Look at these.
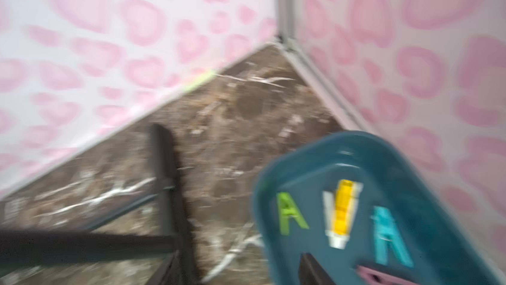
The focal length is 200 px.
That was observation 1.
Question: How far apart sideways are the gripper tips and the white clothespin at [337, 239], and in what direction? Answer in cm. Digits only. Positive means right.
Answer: 11.4

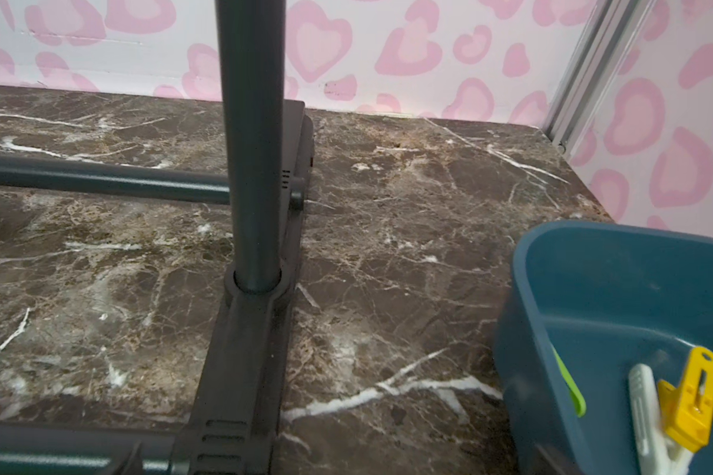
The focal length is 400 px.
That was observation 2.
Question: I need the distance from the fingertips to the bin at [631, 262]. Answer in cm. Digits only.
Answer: 21.0

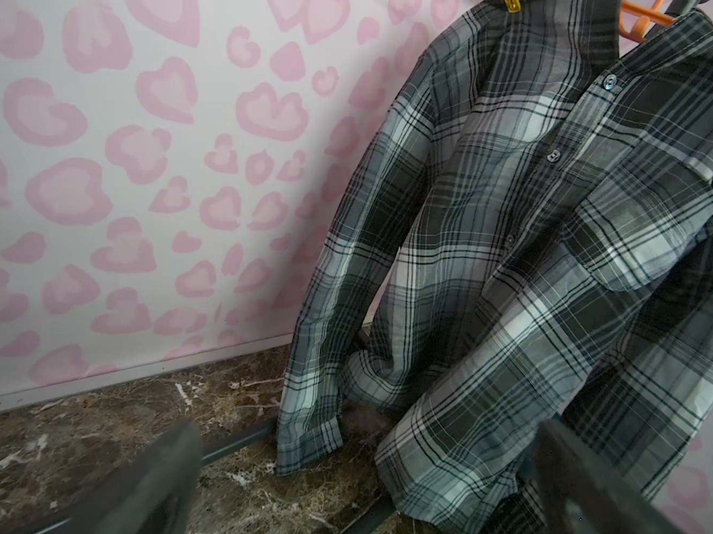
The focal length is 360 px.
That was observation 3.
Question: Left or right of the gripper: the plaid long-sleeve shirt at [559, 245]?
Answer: right

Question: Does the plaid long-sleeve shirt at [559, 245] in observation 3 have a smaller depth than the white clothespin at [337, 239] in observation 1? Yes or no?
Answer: no

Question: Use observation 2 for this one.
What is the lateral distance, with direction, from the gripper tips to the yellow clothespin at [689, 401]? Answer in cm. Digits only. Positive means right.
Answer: 16.3

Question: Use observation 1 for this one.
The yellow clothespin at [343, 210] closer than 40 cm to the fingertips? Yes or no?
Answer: yes

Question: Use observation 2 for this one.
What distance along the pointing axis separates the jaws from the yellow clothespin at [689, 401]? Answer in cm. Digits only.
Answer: 6.7

